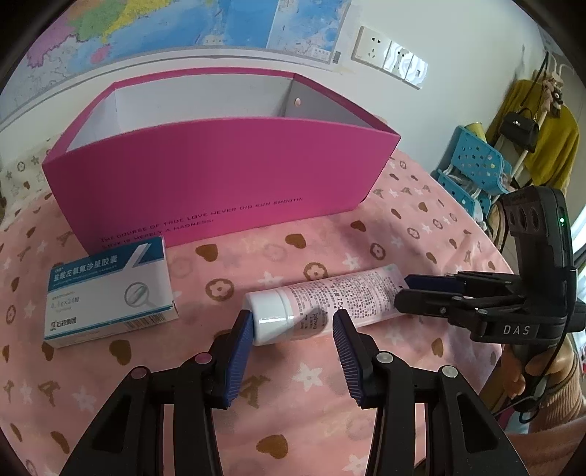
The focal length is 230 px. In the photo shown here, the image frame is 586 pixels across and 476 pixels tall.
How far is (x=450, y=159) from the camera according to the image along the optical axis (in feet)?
2.37

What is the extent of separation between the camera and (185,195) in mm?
138

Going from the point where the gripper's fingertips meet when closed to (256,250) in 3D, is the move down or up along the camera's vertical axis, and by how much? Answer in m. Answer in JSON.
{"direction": "up", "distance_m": 0.041}

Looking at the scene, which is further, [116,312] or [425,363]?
[425,363]

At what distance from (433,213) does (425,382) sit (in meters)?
0.32

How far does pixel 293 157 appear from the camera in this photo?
0.15 m

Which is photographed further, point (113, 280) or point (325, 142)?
point (325, 142)

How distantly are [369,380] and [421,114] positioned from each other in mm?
707

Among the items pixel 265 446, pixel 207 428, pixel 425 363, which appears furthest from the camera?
pixel 425 363

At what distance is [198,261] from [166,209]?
0.05m

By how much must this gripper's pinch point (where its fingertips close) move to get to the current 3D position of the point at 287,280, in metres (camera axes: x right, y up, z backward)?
(-0.005, 0.017, -0.047)

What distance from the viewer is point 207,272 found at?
0.541ft

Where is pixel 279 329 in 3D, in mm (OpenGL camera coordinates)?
(-8, -39, -117)

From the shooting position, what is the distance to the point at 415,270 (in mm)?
216

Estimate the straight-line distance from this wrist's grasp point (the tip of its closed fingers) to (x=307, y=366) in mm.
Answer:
39

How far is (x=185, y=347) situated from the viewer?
0.414 ft

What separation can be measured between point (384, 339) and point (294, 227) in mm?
130

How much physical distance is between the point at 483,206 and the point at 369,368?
1.15m

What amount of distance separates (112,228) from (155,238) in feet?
0.12

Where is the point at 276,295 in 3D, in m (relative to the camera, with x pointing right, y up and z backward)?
(-0.010, -0.022, -0.127)

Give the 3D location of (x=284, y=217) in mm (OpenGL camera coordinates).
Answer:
(-10, 38, -210)

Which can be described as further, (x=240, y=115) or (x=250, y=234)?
(x=240, y=115)

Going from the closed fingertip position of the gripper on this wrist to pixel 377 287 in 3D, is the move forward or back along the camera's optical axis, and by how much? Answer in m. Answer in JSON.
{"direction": "forward", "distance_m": 0.028}

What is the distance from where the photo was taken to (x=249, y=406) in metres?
0.11

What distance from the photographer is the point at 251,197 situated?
0.559 feet

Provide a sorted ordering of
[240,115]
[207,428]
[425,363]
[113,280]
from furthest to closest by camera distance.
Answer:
[240,115] → [425,363] → [113,280] → [207,428]

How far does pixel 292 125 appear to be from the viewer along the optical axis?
13.0 centimetres
